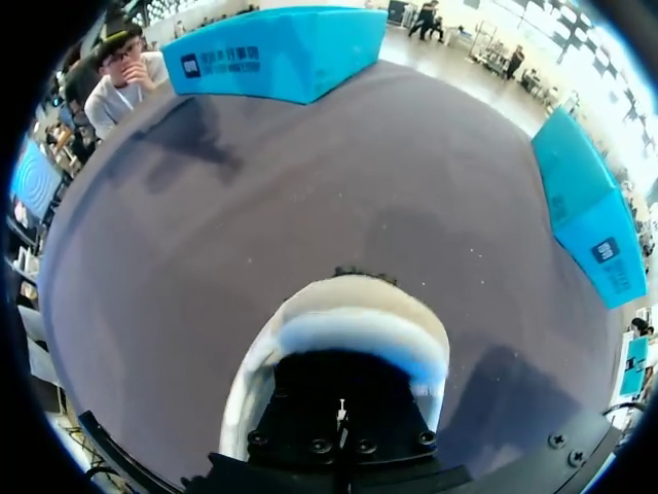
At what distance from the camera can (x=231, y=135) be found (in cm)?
21.5

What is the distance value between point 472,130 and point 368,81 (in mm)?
196

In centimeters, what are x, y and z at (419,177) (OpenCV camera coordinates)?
(8.1, -8.0, 21.0)

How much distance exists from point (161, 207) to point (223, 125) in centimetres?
13.8

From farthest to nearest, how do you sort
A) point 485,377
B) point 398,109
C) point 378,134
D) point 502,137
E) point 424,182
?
point 502,137, point 398,109, point 378,134, point 424,182, point 485,377

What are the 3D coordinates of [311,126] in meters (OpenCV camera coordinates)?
(-0.039, -0.152, 0.226)

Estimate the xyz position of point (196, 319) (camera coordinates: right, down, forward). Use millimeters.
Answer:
(-118, 54, 140)

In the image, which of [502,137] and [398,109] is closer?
[398,109]

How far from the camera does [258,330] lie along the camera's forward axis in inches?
5.67

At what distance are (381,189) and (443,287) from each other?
106 millimetres

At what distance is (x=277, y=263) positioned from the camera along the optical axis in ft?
0.537

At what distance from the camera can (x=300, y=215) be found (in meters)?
0.180

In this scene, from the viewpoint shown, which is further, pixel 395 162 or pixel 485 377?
pixel 395 162

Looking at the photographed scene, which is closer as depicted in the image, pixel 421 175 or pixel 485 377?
pixel 485 377

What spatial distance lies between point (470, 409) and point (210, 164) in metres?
0.361

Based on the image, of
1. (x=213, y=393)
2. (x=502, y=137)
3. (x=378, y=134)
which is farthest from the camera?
(x=502, y=137)

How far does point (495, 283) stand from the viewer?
0.572ft

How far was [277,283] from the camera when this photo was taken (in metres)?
0.158

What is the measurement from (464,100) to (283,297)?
492mm

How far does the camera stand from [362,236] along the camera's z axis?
179 millimetres

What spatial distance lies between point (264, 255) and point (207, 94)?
36.7 cm

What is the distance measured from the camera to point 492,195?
8.53 inches

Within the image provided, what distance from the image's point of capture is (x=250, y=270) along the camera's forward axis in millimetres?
160
